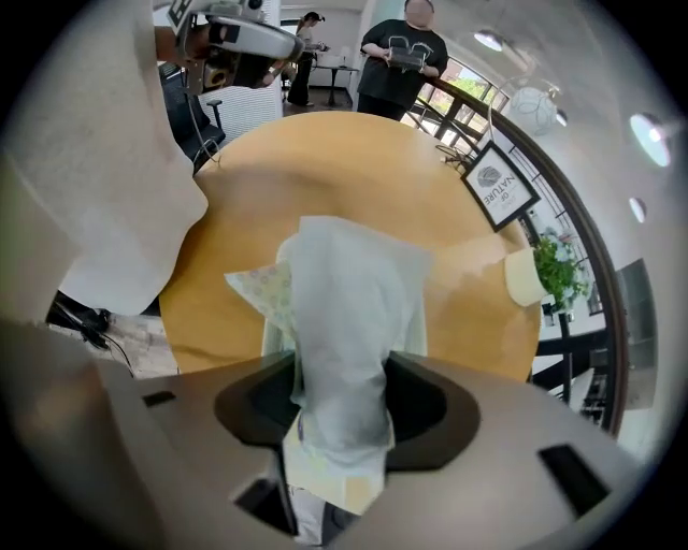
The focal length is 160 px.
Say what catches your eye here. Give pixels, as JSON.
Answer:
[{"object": "packet", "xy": [344, 313]}]

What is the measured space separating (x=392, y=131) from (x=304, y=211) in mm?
486

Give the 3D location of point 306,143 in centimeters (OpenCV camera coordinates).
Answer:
(-9.4, -33.3, 33.6)

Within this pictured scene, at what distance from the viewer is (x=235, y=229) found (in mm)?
230

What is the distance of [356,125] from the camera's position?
1.363 ft

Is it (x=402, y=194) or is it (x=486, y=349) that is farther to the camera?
(x=402, y=194)

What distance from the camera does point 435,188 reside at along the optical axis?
13.38 inches

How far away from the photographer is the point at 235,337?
0.588 ft

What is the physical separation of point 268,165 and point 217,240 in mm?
195

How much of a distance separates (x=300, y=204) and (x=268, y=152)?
0.205 m

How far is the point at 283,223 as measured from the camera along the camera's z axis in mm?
244

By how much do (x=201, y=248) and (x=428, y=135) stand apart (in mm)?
808

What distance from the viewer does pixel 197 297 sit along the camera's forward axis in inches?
7.38

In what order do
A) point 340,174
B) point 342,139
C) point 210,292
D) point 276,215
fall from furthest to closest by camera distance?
point 342,139, point 340,174, point 276,215, point 210,292

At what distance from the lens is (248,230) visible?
0.762ft

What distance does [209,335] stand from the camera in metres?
0.173

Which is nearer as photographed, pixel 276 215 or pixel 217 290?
pixel 217 290

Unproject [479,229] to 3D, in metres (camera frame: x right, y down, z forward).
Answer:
(0.323, -0.110, 0.313)
